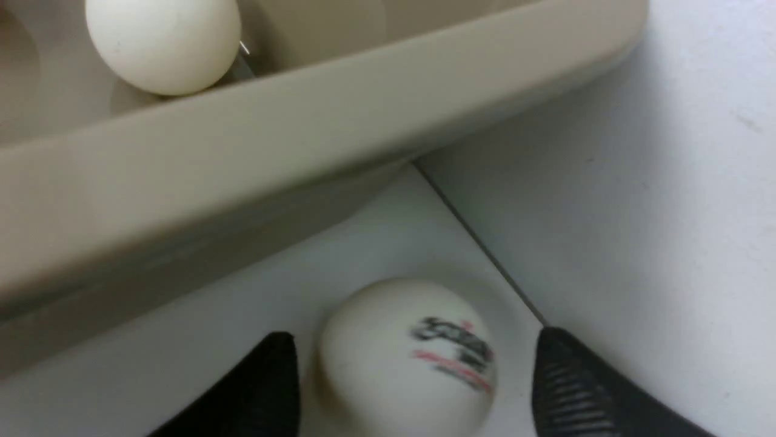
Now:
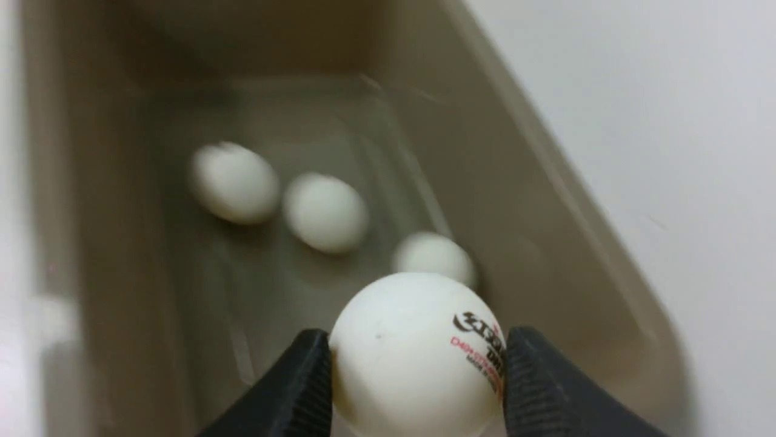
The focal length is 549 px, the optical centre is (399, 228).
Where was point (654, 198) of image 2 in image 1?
out of view
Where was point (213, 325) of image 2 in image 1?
out of view
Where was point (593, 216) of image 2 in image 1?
out of view
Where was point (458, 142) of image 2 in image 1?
out of view
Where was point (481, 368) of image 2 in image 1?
moved
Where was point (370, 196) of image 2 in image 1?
out of view
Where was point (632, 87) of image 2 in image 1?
out of view
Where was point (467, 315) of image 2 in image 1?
moved
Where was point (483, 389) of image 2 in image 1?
moved
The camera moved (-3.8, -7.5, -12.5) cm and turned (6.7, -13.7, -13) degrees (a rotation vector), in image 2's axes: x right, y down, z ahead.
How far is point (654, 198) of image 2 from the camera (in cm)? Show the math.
In image 1: out of view, so can't triangulate
Estimated depth: about 23.0 cm
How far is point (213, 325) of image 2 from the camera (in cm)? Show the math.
In image 1: out of view, so can't triangulate
Estimated depth: about 27.8 cm
